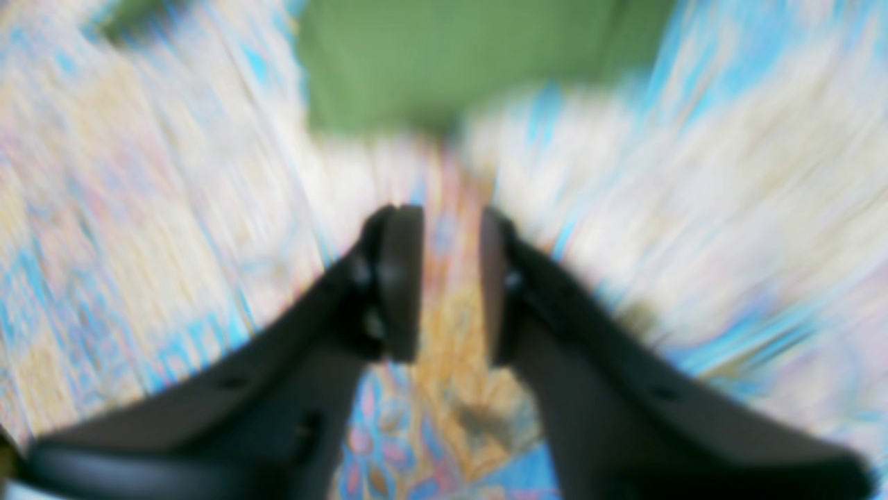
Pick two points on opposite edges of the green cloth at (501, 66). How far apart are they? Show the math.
Actual size: about 22.8 cm
Opposite edges: (304, 66), (644, 66)
Size in the image = 644 - 304 = 340 px
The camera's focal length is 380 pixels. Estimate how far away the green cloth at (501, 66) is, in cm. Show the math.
Depth = focal length * actual size / size in the image = 380 * 22.8 / 340 = 25.5 cm
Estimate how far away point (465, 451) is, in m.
0.210
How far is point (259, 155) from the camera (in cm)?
28.7
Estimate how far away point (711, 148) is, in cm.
19.9
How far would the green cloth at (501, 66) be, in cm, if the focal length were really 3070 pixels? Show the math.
Depth = focal length * actual size / size in the image = 3070 * 22.8 / 340 = 205.9 cm
